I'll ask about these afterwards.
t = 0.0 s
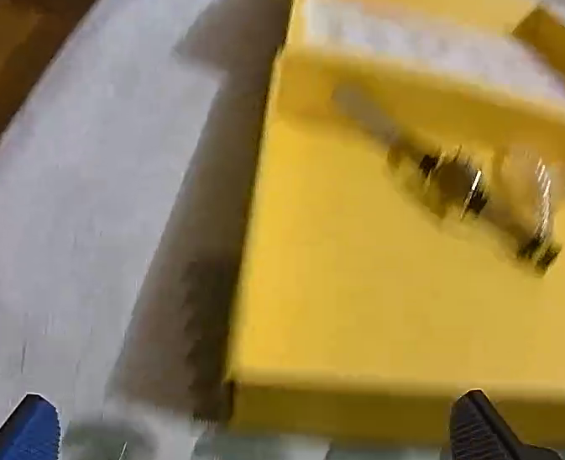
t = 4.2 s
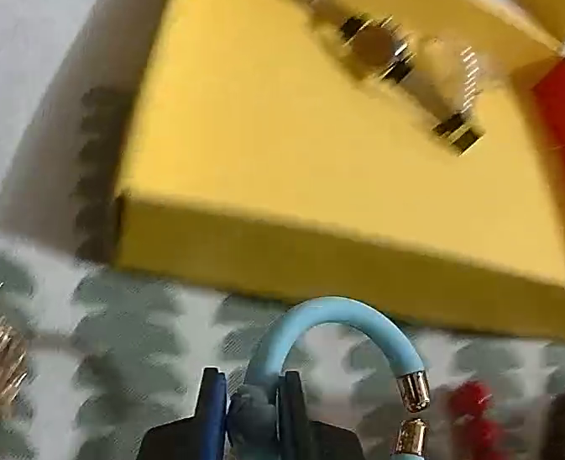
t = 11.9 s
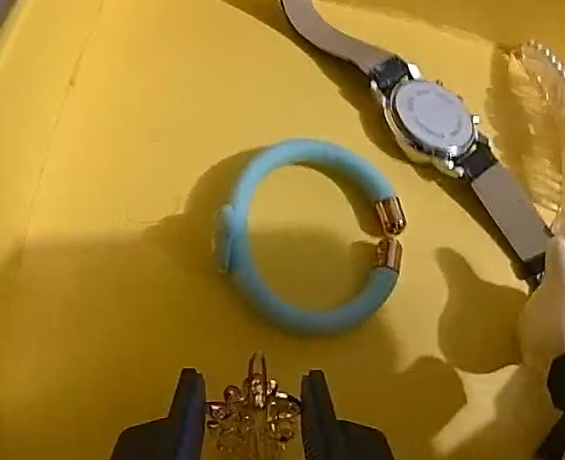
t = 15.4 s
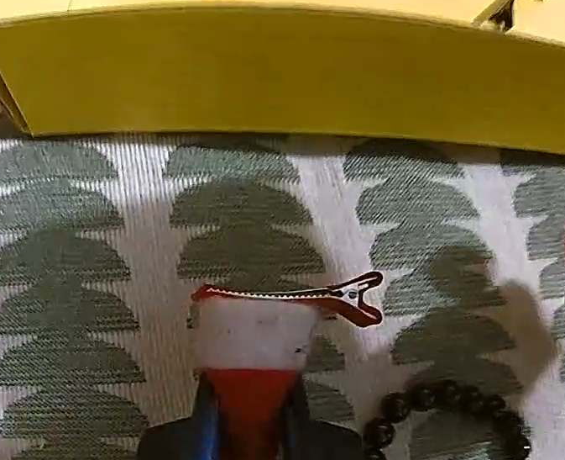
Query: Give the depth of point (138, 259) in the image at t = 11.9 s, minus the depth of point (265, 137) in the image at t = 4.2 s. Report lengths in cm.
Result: -11.6 cm
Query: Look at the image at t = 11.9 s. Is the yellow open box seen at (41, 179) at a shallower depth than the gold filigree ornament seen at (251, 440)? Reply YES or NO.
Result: NO
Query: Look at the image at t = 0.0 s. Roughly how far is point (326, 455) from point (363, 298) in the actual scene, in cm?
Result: Roughly 8.9 cm
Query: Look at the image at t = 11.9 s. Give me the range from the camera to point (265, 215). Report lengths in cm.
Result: Roughly 16.5 cm
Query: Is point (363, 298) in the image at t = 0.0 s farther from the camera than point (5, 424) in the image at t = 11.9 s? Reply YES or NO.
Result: YES
